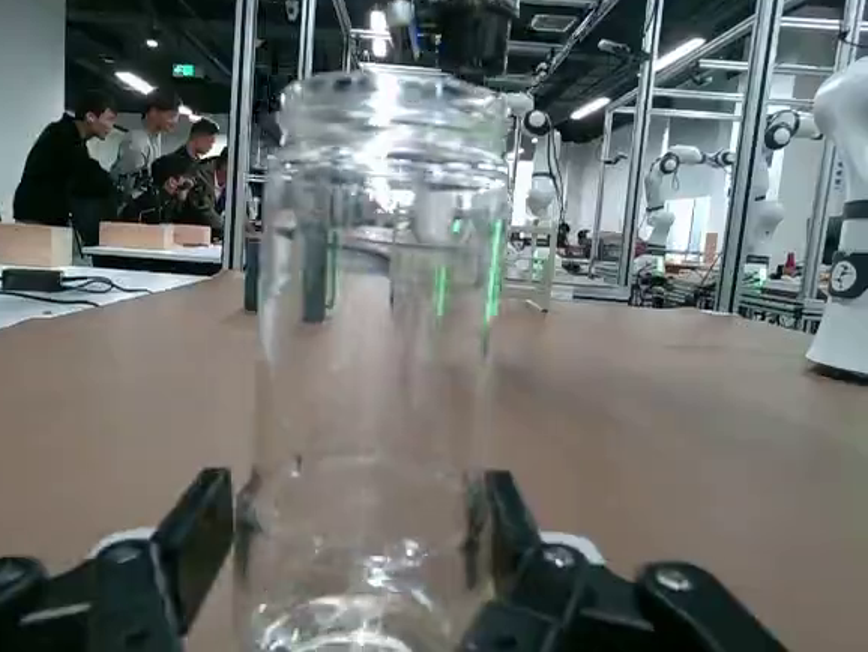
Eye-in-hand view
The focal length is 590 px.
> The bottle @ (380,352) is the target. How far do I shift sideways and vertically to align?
0.3 inches right / 1.8 inches up
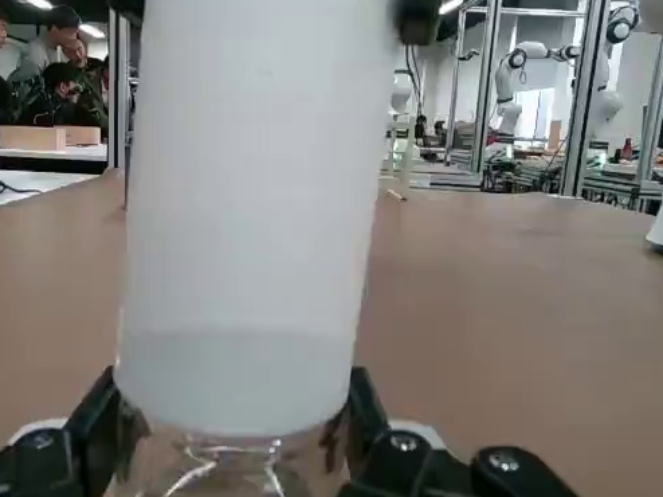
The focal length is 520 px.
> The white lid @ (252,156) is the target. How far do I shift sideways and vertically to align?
0.2 inches right / 2.7 inches up
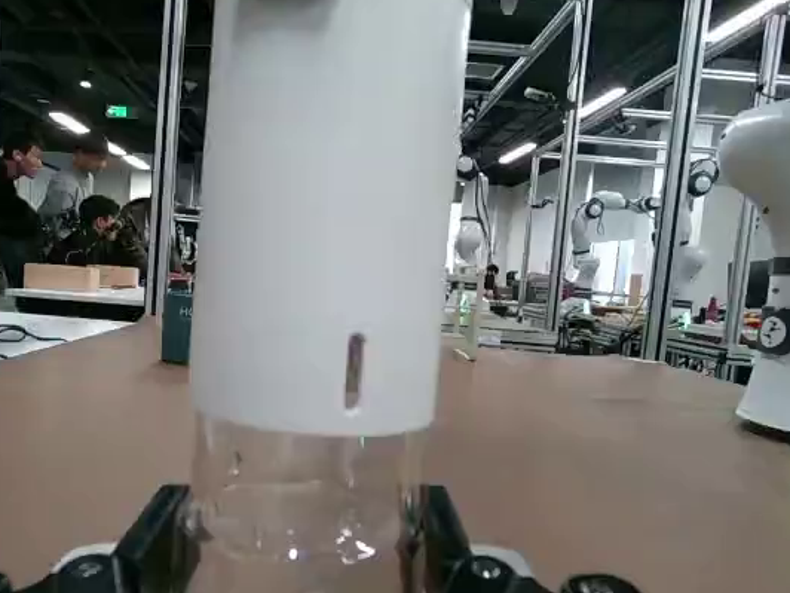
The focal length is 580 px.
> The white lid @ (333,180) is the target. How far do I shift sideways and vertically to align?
0.3 inches right / 3.2 inches up
